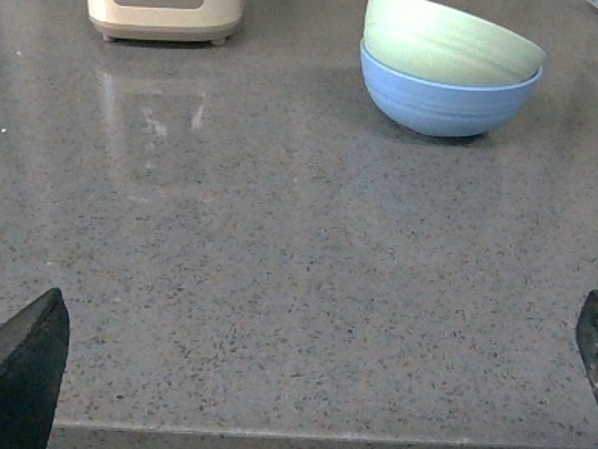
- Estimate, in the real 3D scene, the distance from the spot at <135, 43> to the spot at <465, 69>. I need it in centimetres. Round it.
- Looks like 33 centimetres.
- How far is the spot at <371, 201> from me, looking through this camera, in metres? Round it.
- It's about 0.40 metres away.
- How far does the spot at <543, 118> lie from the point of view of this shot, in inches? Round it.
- About 20 inches from the camera.
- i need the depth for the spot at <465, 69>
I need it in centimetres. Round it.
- Estimated at 49 centimetres.
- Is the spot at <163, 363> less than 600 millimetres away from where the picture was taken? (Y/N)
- Y
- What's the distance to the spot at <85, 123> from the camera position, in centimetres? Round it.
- Roughly 46 centimetres from the viewpoint.
